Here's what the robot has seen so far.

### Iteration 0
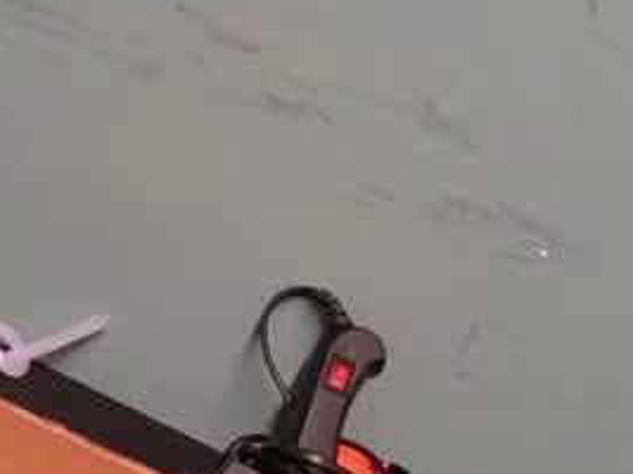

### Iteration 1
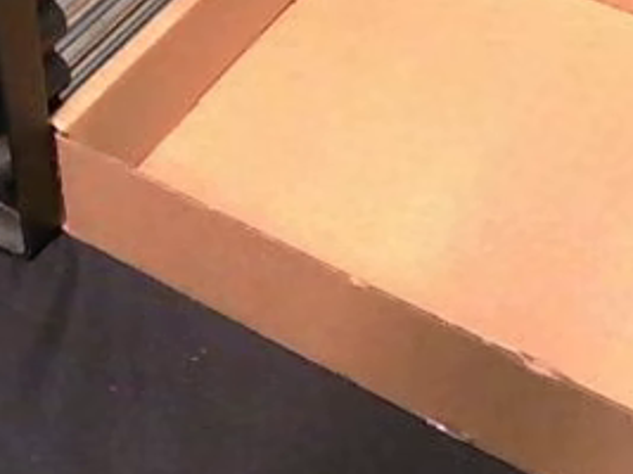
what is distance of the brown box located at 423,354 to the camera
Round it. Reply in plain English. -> From where the picture was taken, the brown box located at 423,354 is about 22 centimetres away.
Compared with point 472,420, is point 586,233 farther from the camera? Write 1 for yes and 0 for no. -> 1
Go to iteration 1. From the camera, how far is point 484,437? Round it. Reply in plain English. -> Point 484,437 is at a depth of 23 centimetres.
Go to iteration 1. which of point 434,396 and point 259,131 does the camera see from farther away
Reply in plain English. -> In terms of distance to the camera, between point 434,396 and point 259,131 the larger belongs to point 259,131.
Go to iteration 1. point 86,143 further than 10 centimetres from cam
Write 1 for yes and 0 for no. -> 1
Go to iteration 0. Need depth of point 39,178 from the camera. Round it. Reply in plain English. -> The distance between the camera and point 39,178 comes out to 42 centimetres.
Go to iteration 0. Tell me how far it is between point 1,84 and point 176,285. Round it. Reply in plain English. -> Taking depth into account, point 1,84 and point 176,285 are 12 centimetres apart.
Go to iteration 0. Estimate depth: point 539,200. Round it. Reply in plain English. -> Judging by eye, point 539,200 is 38 centimetres from the camera.
